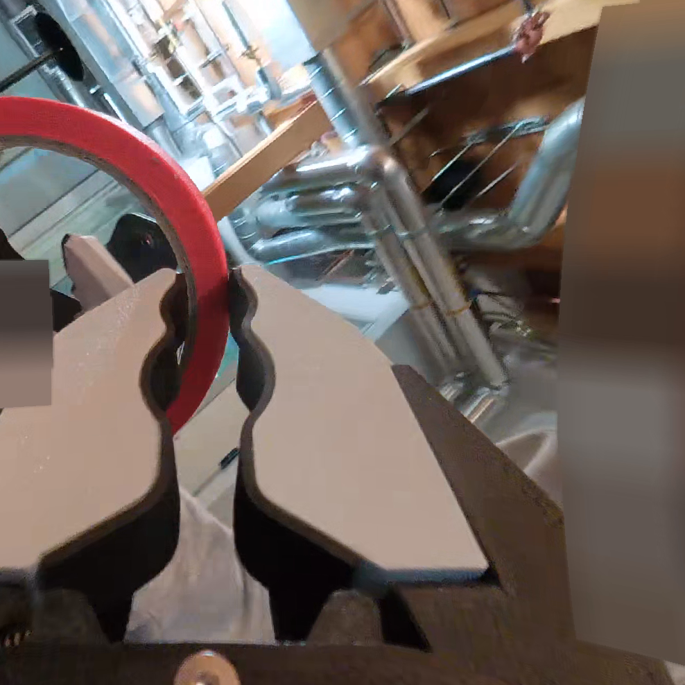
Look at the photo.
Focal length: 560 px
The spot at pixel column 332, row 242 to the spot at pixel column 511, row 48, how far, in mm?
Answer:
Around 1805 mm.
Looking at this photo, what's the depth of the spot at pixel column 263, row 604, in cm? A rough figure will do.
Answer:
Around 41 cm.
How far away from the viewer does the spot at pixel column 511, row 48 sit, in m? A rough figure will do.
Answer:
Around 2.31 m.
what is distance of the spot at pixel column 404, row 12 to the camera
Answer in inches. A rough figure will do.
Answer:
Around 128 in.
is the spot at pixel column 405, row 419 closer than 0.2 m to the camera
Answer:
Yes.
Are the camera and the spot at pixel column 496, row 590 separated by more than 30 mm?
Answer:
Yes.
